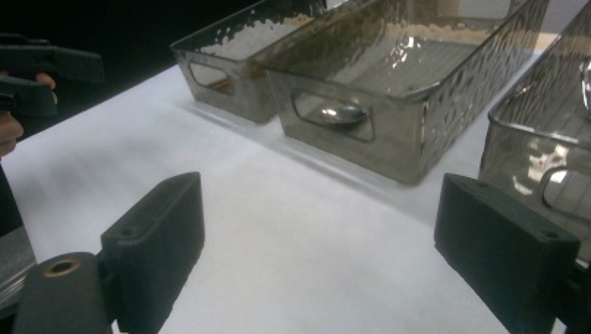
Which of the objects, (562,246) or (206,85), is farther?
(206,85)

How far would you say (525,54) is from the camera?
1.098 ft

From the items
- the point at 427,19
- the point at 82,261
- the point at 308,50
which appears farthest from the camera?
the point at 427,19

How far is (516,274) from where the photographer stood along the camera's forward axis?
6.9 cm

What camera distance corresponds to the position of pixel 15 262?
3.788 feet

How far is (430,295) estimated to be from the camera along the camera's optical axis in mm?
184

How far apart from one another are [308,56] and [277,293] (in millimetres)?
231

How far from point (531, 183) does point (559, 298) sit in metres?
0.133

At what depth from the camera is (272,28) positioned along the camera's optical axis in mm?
503

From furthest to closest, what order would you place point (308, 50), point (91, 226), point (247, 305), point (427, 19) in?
point (427, 19), point (308, 50), point (91, 226), point (247, 305)

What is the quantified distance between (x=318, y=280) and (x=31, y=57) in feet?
1.002

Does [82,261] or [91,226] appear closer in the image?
[82,261]

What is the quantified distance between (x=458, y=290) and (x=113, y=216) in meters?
0.283

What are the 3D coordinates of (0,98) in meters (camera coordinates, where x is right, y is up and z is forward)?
(-0.207, 0.048, 0.219)

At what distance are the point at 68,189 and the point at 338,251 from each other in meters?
0.299

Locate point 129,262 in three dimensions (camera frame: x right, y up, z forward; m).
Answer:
(-0.032, -0.019, 0.061)

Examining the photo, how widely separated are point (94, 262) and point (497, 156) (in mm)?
194

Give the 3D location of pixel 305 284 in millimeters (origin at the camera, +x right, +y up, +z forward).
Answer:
(6, -75, 203)

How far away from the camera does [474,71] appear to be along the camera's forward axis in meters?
0.239

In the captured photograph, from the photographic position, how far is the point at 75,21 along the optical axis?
786mm

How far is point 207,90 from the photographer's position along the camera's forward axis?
39.1cm

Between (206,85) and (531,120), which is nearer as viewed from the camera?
(531,120)

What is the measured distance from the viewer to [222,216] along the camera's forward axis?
263 mm
